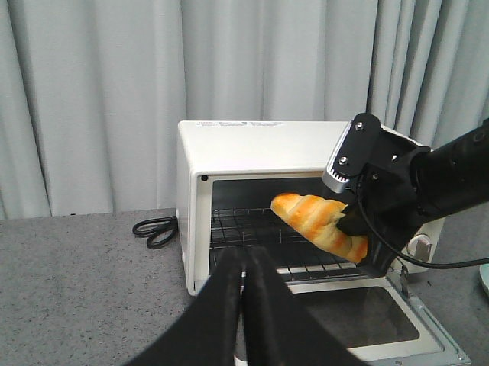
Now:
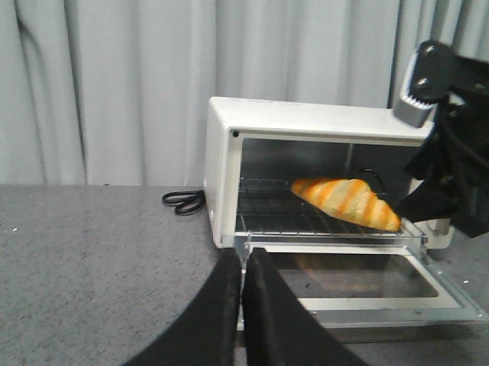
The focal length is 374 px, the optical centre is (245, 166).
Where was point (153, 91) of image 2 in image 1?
[115, 113]
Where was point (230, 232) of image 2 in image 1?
[203, 276]
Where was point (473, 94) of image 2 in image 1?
moved
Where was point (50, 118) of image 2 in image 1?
[4, 150]
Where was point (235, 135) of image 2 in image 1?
[204, 179]
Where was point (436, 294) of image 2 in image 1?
[417, 335]
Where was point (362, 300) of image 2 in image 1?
hidden
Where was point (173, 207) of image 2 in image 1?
[144, 239]
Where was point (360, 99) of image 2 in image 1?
[336, 108]
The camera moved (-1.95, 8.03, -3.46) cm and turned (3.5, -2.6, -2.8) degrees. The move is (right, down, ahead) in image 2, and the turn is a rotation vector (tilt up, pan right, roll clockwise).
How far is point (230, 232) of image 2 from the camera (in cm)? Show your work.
In image 1: (203, 276)
Lens distortion: small
Corrected for the turn = (203, 276) rotated by (-3.5, 2.6, 2.8) degrees = (213, 299)
Parallax in y = 299 - 232 = 67 px
Pixels from centre = 299 - 166 = 133 px
Depth = (focal length × move down - pixels from centre × move ahead) / parallax = (374 × 8.03 - 133 × (-3.46)) / 67 = (3003.22 - (-460.18)) / 67 = 3463.4 / 67 = 51.7 cm
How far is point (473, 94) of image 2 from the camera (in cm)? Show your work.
In image 1: it moved, so can't triangulate
Depth by eye ≈ 28.1 cm
